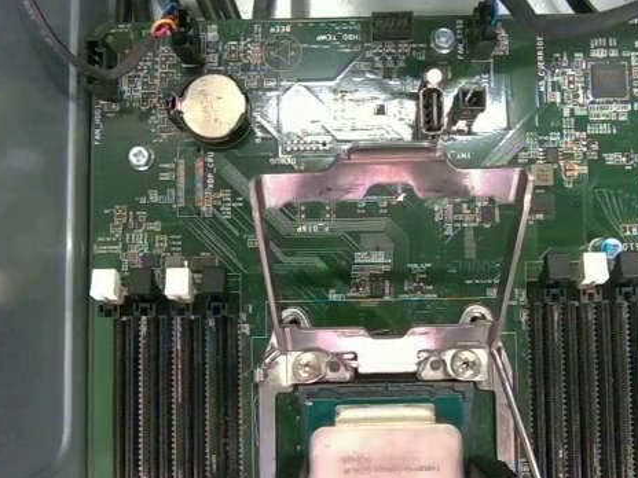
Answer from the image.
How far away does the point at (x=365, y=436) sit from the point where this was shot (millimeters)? 152 mm
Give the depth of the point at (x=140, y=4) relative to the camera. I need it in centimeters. 19.6 cm
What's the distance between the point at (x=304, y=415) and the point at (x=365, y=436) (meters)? 0.018 m
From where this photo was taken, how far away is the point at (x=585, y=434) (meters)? 0.153 m
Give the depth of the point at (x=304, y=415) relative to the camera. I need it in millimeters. 156 mm
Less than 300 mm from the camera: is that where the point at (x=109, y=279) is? yes
